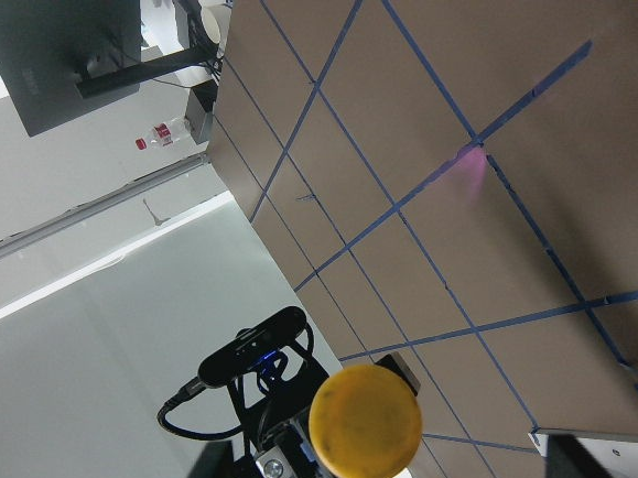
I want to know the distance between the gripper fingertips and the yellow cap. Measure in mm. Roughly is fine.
28 mm

